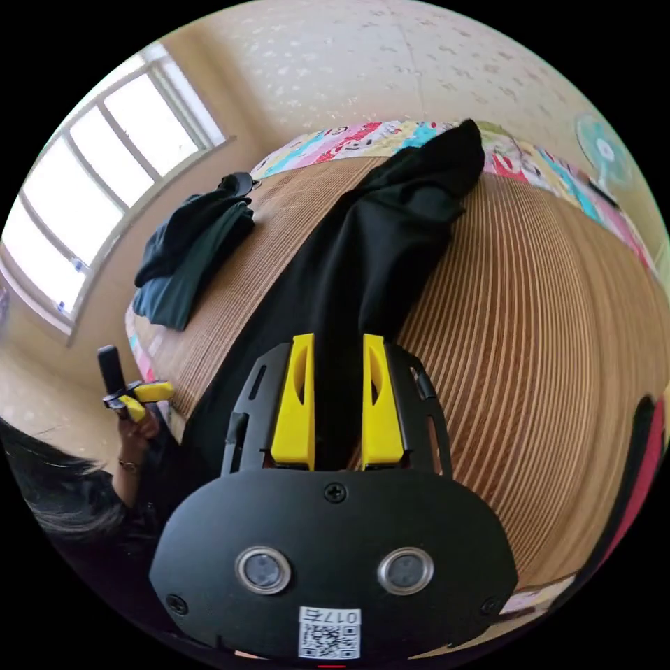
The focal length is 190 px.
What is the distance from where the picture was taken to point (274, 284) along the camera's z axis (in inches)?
11.36

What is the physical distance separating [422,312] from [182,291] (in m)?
0.430

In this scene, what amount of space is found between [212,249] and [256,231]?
0.366 ft

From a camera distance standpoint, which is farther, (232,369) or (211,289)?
(211,289)

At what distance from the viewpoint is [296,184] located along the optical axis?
0.484 meters

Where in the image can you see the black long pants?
(378,252)

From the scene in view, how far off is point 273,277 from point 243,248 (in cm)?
16.9

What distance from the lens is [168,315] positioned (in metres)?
0.317

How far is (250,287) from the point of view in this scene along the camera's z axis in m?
0.309

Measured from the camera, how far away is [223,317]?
298 millimetres

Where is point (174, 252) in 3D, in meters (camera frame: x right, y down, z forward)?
(-0.334, -0.175, 0.306)

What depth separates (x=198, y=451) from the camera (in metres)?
0.199

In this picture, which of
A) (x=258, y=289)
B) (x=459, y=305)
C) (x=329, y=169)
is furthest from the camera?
(x=329, y=169)

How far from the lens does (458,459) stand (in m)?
0.130

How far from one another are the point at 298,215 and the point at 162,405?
1.540ft

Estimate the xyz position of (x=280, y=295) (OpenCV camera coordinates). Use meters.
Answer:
(-0.077, -0.057, 0.271)

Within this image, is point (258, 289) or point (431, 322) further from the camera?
point (258, 289)

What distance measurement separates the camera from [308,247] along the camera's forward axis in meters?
0.297
